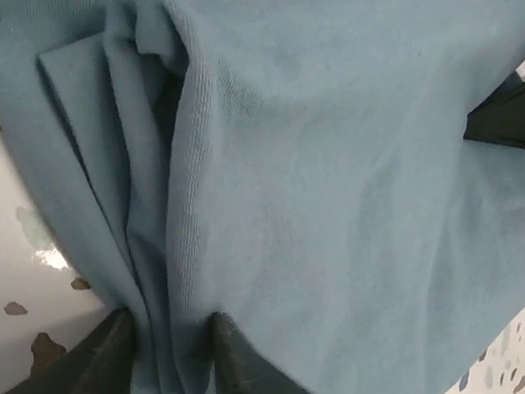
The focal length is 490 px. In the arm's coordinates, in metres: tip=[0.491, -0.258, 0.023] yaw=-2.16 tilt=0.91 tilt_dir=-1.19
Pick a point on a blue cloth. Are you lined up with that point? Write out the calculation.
Blue cloth: at (232, 112)
Going straight down, the gripper lands at: (171, 320)
Error right in the picture ≈ 0.011 m
Error up in the picture ≈ 0.061 m
Picture right, in the arm's axes = (cos(yaw), sin(yaw)) = (cos(-2.16), sin(-2.16)) = (-0.556, -0.831)
Picture up, in the arm's axes = (-sin(yaw), cos(yaw)) = (0.831, -0.556)
Move = error right × picture right + error up × picture up = 0.011 × (-0.556, -0.831) + 0.061 × (0.831, -0.556) = (0.045, -0.043) m
New position = tip + move = (0.491, -0.258) + (0.045, -0.043) = (0.536, -0.301) m
Length of the move = √(0.045² + (-0.043)²) = 0.062 m
Lined up (within 0.02 m)? 0.062 ≥ 0.02, so no
